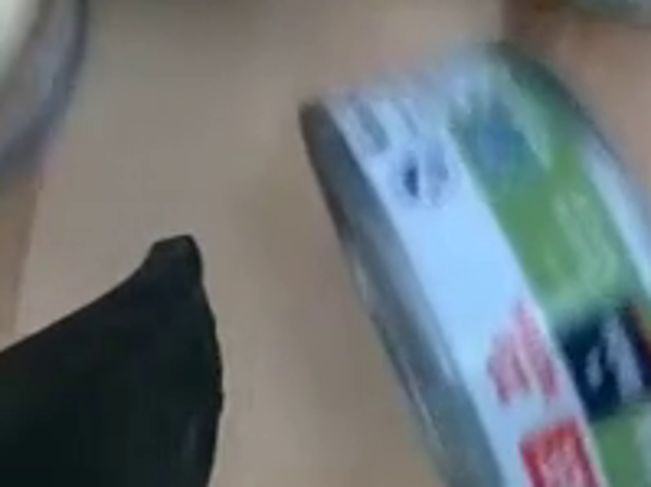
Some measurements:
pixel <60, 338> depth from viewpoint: 8.9 centimeters.
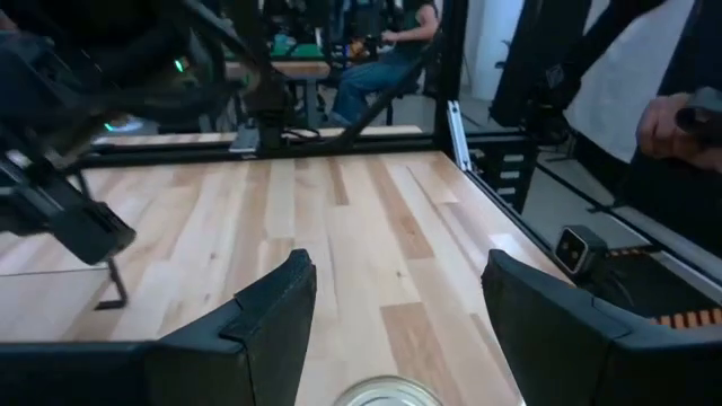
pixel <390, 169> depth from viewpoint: 71.6 centimeters.
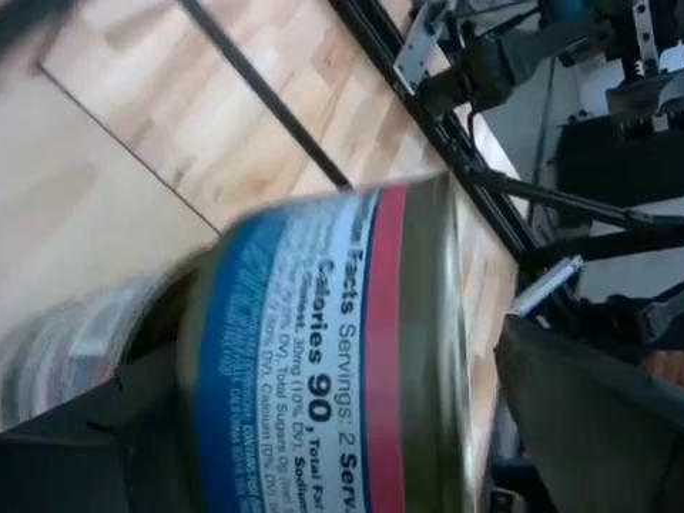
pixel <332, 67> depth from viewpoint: 57.5 centimeters.
